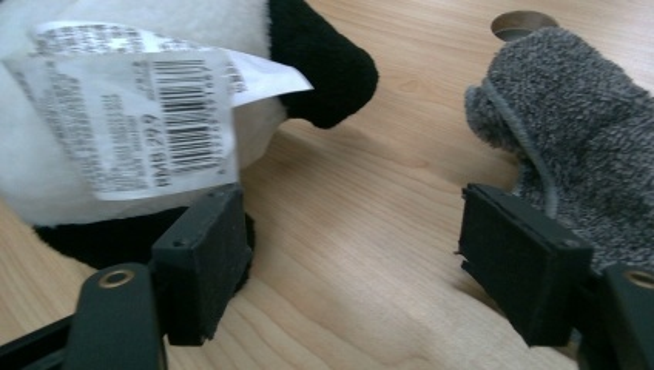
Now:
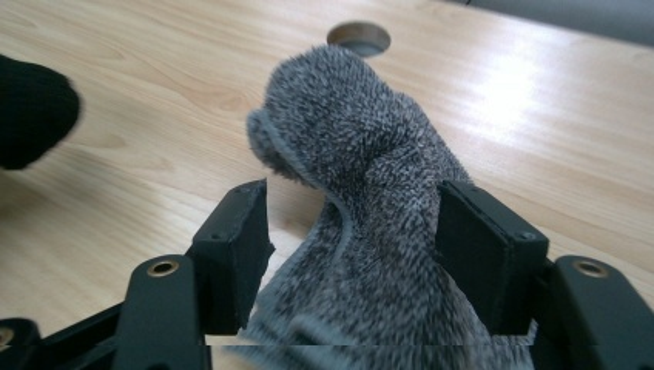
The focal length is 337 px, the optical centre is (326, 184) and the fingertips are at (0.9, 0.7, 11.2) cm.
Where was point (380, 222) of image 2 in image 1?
[609, 182]
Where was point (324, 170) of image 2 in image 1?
[545, 137]
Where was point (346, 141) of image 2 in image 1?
[578, 110]
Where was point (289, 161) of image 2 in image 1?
[512, 128]
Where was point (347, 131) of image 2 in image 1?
[581, 102]
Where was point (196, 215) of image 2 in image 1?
[397, 177]
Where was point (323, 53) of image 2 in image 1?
[552, 34]
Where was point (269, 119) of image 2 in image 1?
[496, 91]
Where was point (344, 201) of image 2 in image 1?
[552, 168]
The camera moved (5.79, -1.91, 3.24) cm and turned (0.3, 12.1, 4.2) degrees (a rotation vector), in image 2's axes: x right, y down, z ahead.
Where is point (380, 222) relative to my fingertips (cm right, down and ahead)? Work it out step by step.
In image 1: (609, 182)
Lens distortion: small
With the camera's turn undone = (609, 182) rotated by (-0.3, -12.1, -4.2) degrees = (504, 168)
Disparity in x = 504 - 380 = 124 px
Pixels from centre = 504 - 326 = 178 px
Depth = (focal length * move right - pixels from centre * move ahead) / disparity = (337 * 5.79 - 178 * 3.24) / 124 = (1951.23 - 576.72) / 124 = 1374.51 / 124 = 11.1 cm
Right of the camera = (x - centre x) * depth / focal length = (380 - 326) * 11.1 / 337 = 1.8 cm
Down from the camera = (y - centre y) * depth / focal length = (222 - 184) * 11.1 / 337 = 1.3 cm
From the fingertips = (right, down, depth) - fingertips = (1.8, 1.3, 11.1) - (0.9, 0.7, 11.2) = (0.9, 0.6, -0.1) cm
Is that point where the fingertips would close? yes
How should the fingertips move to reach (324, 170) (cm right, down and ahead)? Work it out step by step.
In image 1: (545, 137)
Lens distortion: small
With the camera's turn undone = (545, 137) rotated by (-0.3, -12.1, -4.2) degrees = (451, 132)
Disparity in x = 451 - 324 = 127 px
Pixels from centre = 451 - 326 = 125 px
Depth = (focal length * move right - pixels from centre * move ahead) / disparity = (337 * 5.79 - 125 * 3.24) / 127 = (1951.23 - 405) / 127 = 1546.23 / 127 = 12.2 cm
Right of the camera = (x - centre x) * depth / focal length = (324 - 326) * 12.2 / 337 = -0.1 cm
Down from the camera = (y - centre y) * depth / focal length = (170 - 184) * 12.2 / 337 = -0.5 cm
From the fingertips = (right, down, depth) - fingertips = (-0.1, -0.5, 12.2) - (0.9, 0.7, 11.2) = (-1.0, -1.2, 1.0) cm
Is that point where the fingertips would close? maybe
